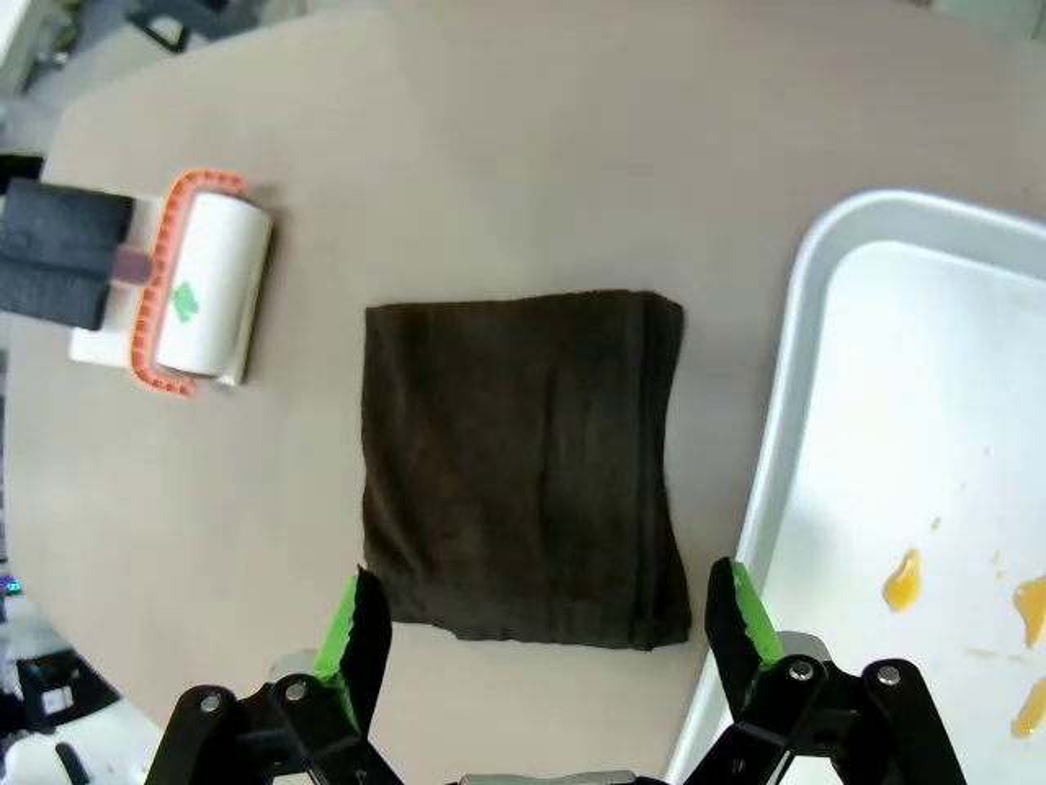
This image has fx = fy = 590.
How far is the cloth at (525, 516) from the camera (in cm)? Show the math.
True size ≈ 16.2 cm
Edge pixels: (519, 300), (529, 642)
Size in pixels = √((529 − 519)² + (642 − 300)²) = 342 px
Distance from the camera = focal length × true size ÷ size in pixels = 590 × 16.2 ÷ 342 = 27.9 cm
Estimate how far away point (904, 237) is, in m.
0.21
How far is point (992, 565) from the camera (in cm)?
19.8
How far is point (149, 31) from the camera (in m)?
1.28
